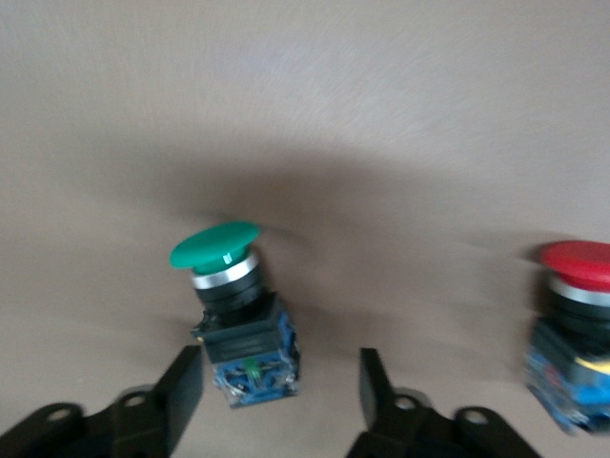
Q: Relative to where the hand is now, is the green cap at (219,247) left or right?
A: left
